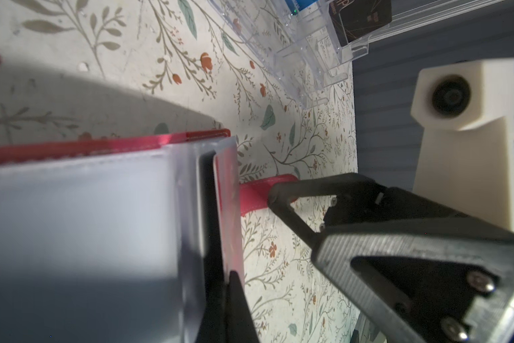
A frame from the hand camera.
camera-to-black VIP credit card distance - 230 millimeters.
the black VIP credit card alignment move from the tool axis - Right: 140 millimeters, up: 108 millimeters.
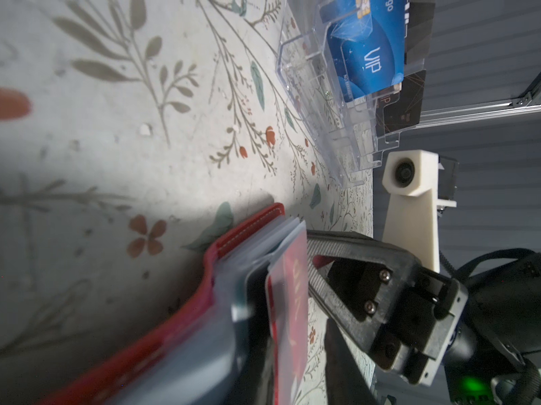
camera-to-blue VIP card distance - 167 millimeters.
the blue VIP card alignment move from the tool axis - Right: 49 millimeters, up: 114 millimeters.
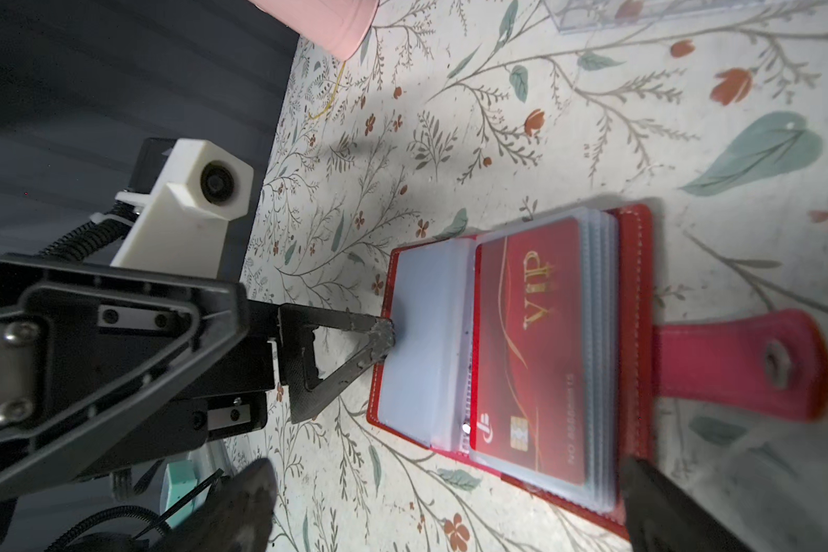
camera-to-red VIP card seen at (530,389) distance - 132 millimeters.
